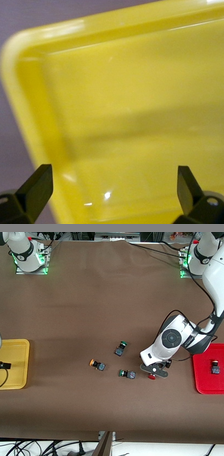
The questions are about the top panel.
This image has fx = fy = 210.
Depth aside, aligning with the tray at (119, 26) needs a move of 0.1 cm to the right and 11.4 cm up.
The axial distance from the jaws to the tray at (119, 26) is 3.1 cm.
